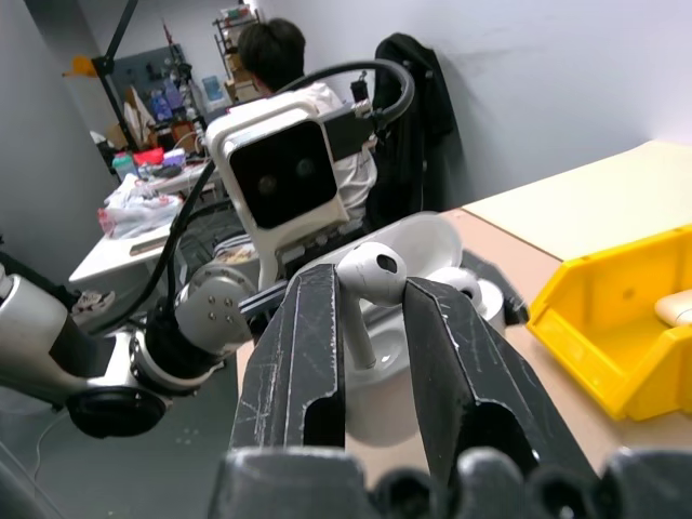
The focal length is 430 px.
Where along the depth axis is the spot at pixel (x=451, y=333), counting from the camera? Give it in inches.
The camera is 2.7 inches from the spot at pixel (x=451, y=333).

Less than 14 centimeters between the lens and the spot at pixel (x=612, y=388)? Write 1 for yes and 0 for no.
0

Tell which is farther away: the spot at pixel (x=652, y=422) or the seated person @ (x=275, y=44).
I'd go with the seated person @ (x=275, y=44).

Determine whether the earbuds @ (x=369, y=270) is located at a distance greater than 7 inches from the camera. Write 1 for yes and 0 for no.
0

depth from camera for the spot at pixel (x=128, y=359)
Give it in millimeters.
I'd estimate 308 millimeters.

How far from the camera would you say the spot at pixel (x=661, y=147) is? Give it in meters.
About 0.737 meters.

